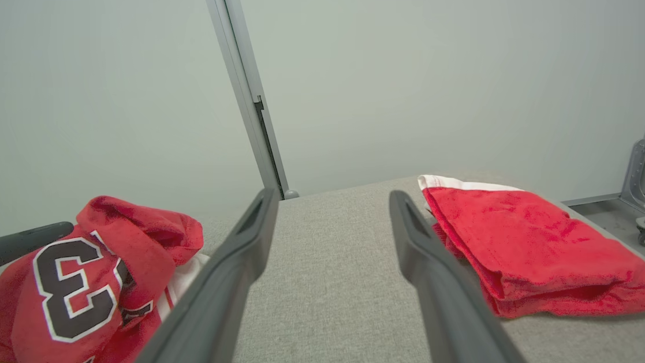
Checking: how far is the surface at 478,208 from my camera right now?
about 27.7 centimeters
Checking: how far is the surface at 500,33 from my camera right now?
about 59.3 centimeters
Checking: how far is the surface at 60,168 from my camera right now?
about 73.8 centimeters
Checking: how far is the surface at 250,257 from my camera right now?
about 8.0 centimeters
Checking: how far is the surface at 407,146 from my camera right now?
about 71.1 centimeters
